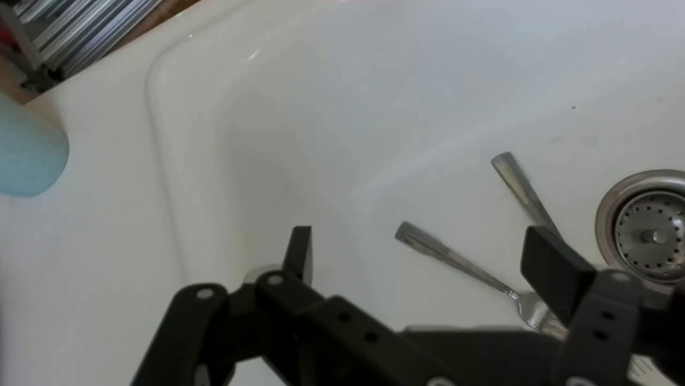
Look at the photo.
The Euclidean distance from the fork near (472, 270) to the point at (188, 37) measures two hundred ninety-five millimetres.
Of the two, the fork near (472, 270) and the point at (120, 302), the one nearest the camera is the point at (120, 302).
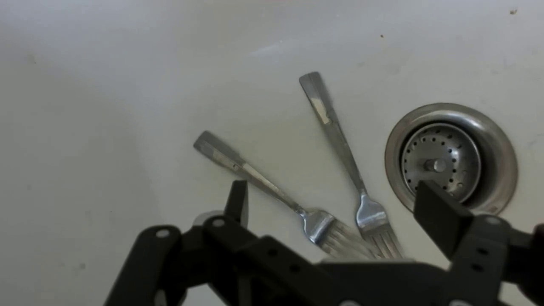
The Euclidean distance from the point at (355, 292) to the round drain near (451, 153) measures two hundred sixty-three millimetres.
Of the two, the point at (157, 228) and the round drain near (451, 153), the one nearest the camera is the point at (157, 228).
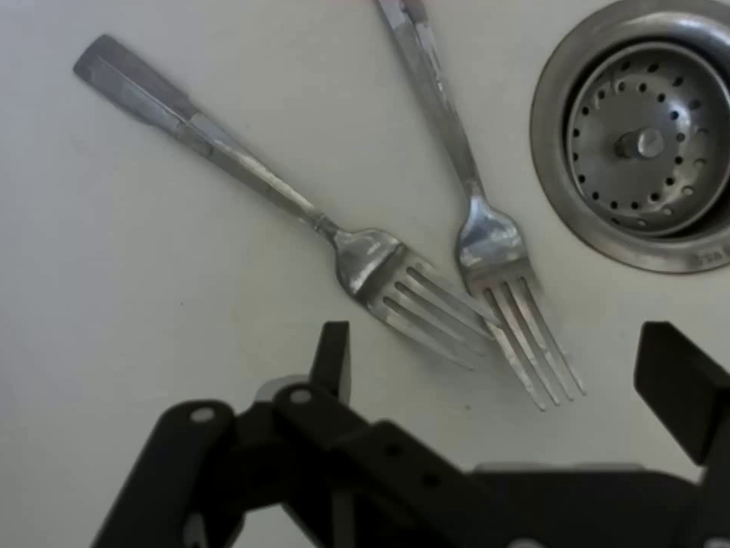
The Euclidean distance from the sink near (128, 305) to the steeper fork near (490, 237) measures one hundred thirty-seven millimetres.
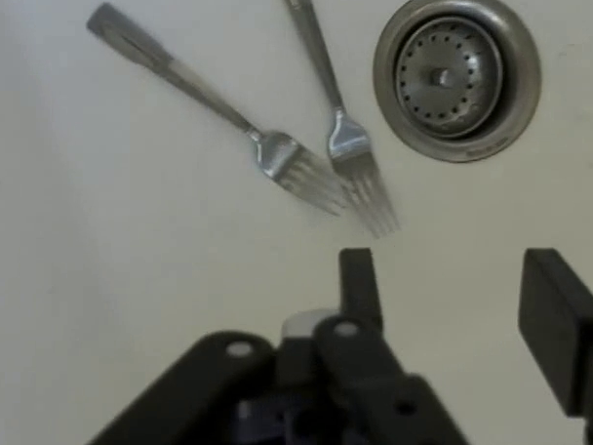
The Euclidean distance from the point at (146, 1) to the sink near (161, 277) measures one hundred sixty-six millimetres.
